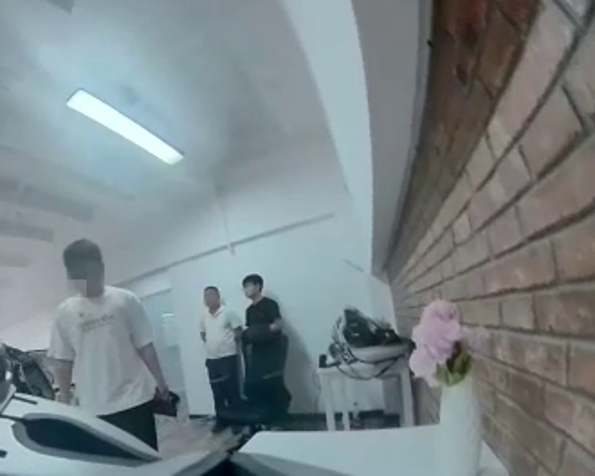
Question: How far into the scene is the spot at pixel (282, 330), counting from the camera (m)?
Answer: 2.642 m

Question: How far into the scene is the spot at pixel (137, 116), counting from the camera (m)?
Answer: 2.319 m

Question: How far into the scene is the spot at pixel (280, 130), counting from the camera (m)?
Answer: 3.138 m

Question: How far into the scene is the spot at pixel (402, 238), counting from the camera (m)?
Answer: 1.394 m

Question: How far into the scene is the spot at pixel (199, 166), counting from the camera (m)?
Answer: 3.344 m

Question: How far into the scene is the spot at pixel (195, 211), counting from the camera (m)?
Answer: 3.442 m

